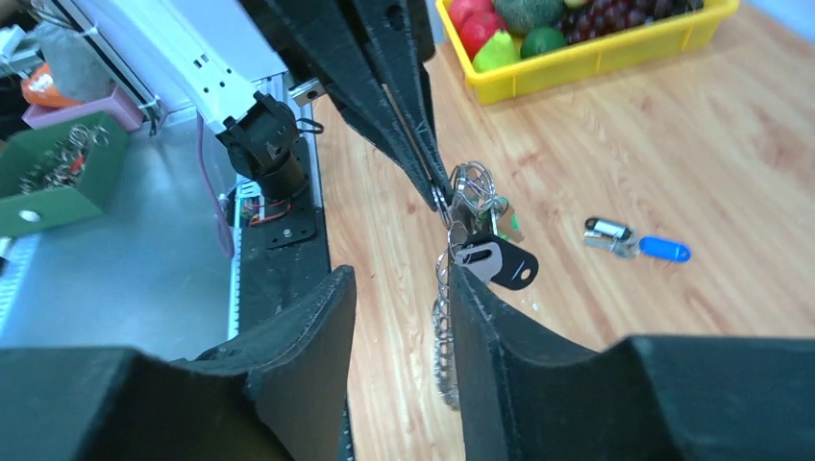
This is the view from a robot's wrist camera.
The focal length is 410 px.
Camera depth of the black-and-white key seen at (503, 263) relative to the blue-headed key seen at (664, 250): closer.
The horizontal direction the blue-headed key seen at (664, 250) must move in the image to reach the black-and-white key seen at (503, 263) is left.
